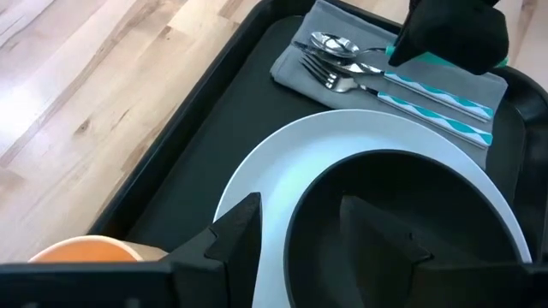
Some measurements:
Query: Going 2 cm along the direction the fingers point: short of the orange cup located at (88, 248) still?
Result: Yes
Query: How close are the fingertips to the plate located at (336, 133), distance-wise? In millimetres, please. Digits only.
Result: 201
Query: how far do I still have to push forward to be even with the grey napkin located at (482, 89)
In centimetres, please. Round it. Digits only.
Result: 24
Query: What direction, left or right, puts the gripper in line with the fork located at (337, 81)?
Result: right
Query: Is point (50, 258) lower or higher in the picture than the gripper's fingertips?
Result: Lower
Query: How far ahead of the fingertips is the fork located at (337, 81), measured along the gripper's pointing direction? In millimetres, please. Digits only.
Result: 239
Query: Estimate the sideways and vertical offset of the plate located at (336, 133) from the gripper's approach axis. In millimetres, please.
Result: right by 53; down by 23
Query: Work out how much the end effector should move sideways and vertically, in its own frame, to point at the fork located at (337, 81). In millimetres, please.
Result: right by 61; up by 27
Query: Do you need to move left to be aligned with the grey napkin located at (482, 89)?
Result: No
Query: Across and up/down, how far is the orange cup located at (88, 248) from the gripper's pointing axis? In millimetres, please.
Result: left by 131; down by 61
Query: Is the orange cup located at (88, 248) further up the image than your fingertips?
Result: No
